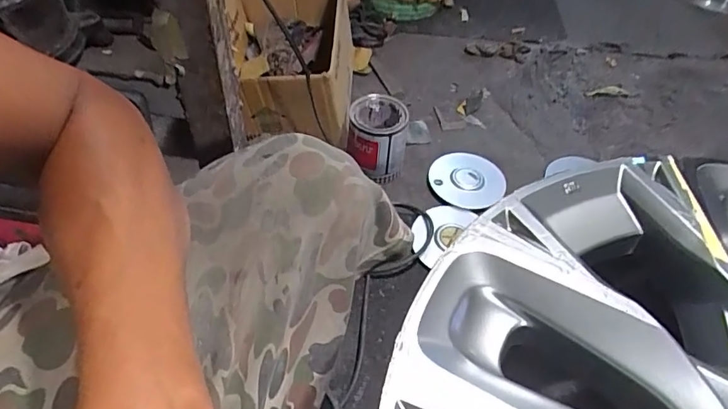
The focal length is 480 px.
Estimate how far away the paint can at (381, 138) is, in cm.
88.5
